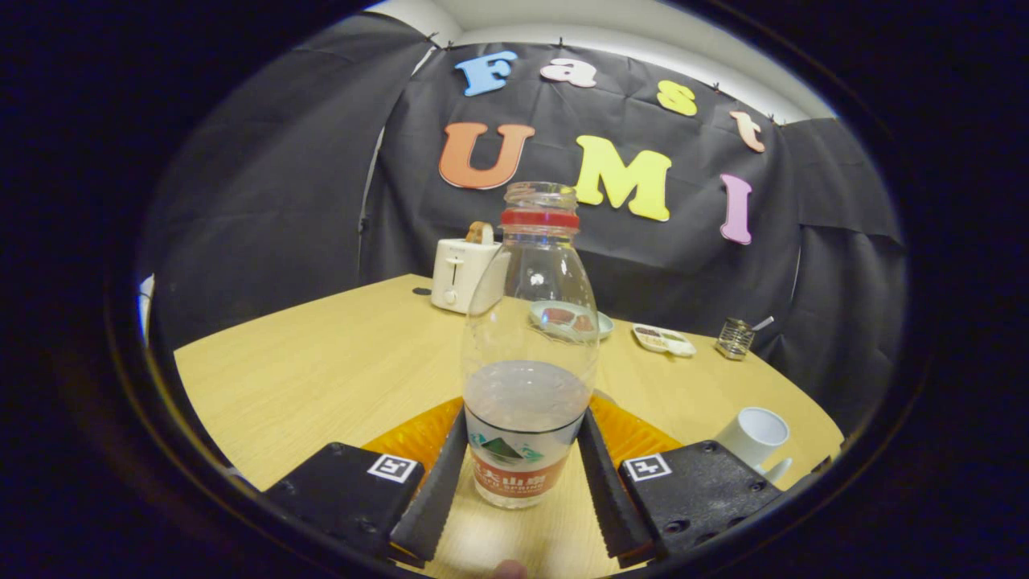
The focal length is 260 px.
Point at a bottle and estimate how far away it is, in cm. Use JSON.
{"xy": [530, 328], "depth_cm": 9.4}
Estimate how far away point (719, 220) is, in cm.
69.8
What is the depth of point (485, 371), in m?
0.098
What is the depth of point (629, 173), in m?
0.737
